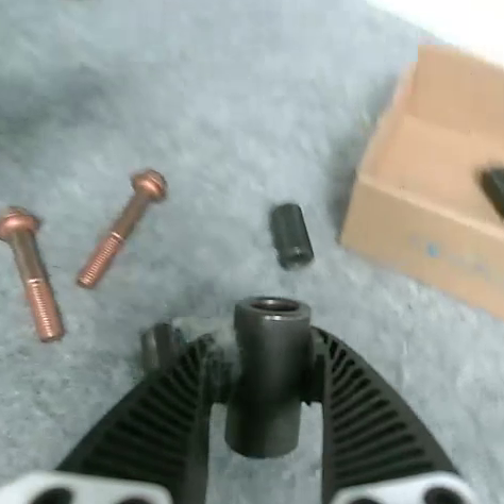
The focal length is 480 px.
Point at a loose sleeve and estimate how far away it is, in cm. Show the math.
Location: (290, 235)
Opposite edges: (273, 240), (306, 230)
Apparent span = √((306 − 273)² + (240 − 230)²) = 34 px
Physical span ≈ 1.8 cm
Depth = focal length × physical span ÷ apparent span = 480 × 1.8 ÷ 34 = 25.4 cm
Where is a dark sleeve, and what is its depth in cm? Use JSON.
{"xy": [266, 402], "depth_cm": 11.5}
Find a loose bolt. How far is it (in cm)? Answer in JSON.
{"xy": [30, 275], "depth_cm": 21.8}
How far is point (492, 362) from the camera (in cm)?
23.1
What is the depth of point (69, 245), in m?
0.241
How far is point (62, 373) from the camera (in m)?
0.200
